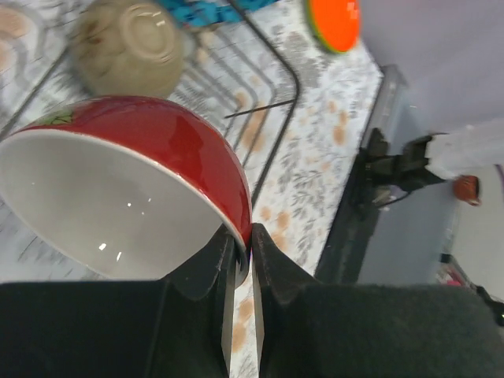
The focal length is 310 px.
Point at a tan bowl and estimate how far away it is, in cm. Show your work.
Location: (127, 51)
Opposite edges: (70, 45), (182, 50)
Apparent size = √((182 − 70)² + (50 − 45)²) = 112 px
Actual size ≈ 10.1 cm
Depth = focal length × actual size / apparent size = 310 × 10.1 / 112 = 28.0 cm
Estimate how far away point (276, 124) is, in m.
0.493
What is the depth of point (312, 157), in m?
0.547
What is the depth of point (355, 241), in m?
0.625
